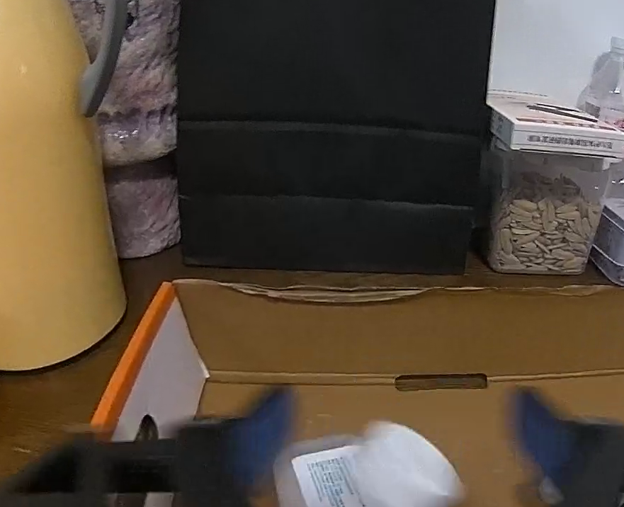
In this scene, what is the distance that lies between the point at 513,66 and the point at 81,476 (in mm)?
520

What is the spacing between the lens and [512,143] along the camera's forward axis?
35.1 centimetres

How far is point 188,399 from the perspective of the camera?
28.5 centimetres

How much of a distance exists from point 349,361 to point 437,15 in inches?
10.34

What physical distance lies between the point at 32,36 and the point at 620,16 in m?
0.530

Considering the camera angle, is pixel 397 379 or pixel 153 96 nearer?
pixel 397 379

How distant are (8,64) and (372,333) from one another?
27.3cm

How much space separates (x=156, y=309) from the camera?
0.263 metres

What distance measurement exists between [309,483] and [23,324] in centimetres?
23.8

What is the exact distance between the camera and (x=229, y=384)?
316mm

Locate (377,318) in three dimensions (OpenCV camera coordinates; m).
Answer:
(0.037, 0.037, 0.299)

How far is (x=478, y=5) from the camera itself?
354 millimetres

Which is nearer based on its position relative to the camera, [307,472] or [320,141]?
[307,472]

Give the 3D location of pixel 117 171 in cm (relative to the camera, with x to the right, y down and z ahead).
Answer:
(-17.4, -7.2, 44.0)

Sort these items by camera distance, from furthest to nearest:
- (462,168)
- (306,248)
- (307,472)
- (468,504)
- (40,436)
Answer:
(306,248), (462,168), (40,436), (468,504), (307,472)

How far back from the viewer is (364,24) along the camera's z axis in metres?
0.379

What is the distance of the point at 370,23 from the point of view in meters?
0.378

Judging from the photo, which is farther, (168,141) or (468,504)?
(168,141)

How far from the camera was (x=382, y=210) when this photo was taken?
43.5cm

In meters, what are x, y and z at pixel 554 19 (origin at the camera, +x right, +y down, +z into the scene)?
(0.236, -0.242, 0.454)

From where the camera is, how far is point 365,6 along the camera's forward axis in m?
0.373

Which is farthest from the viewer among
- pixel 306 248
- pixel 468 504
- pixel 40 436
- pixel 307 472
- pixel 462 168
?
pixel 306 248

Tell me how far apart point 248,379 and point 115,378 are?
0.115m
